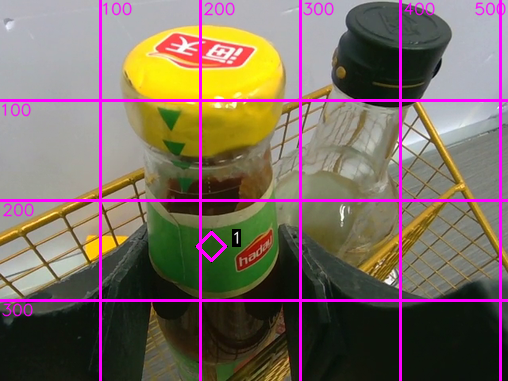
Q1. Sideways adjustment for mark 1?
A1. 2 millimetres left

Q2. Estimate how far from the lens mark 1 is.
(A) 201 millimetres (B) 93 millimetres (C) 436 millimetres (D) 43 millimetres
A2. (B) 93 millimetres

